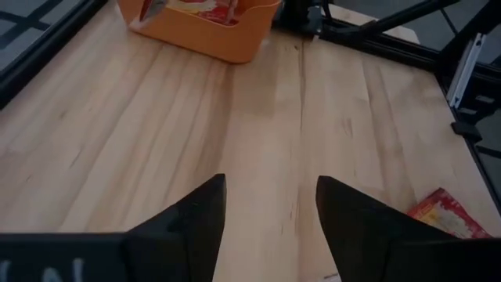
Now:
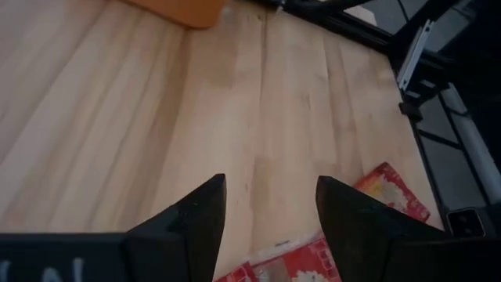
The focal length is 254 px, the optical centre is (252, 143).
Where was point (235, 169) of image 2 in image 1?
[279, 198]
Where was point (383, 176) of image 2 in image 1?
[439, 203]
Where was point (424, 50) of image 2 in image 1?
[477, 64]
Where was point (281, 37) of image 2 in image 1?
[318, 64]
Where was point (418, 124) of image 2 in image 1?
[477, 145]
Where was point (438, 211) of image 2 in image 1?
out of view
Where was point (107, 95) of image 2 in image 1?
[161, 130]
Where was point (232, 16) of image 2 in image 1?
[270, 48]
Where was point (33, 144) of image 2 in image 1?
[101, 177]
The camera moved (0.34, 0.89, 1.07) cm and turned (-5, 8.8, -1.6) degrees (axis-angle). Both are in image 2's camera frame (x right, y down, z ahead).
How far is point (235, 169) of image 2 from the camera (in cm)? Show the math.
Match in image 1: (279, 198)
Lens distortion: small
Without the rotation = (279, 198) rotated by (5, -8.8, 1.6) degrees = (239, 175)
Shift in y = 175 - 169 = 6 px, too small to triangulate
Estimated depth ~ 32.1 cm
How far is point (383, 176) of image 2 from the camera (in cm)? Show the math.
Match in image 1: (439, 203)
Lens distortion: small
Without the rotation = (439, 203) rotated by (5, -8.8, 1.6) degrees = (381, 180)
Shift in y = 180 - 176 = 4 px, too small to triangulate
Estimated depth ~ 39.3 cm
